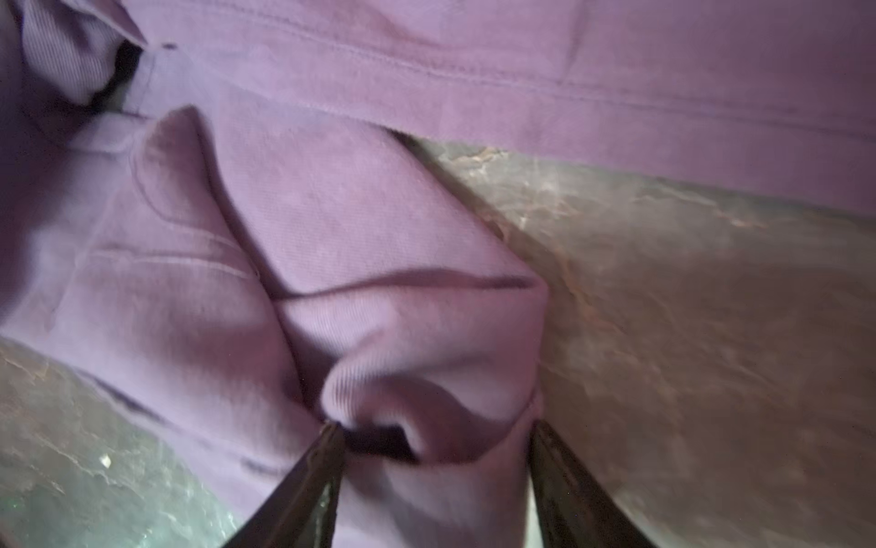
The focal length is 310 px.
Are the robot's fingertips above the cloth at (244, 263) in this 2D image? No
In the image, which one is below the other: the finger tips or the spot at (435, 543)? The spot at (435, 543)
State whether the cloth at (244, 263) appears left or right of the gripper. Left
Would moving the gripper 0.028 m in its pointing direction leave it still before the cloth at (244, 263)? Yes
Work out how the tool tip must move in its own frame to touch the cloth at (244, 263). Left 0.073 m, up 0.037 m and forward 0.043 m
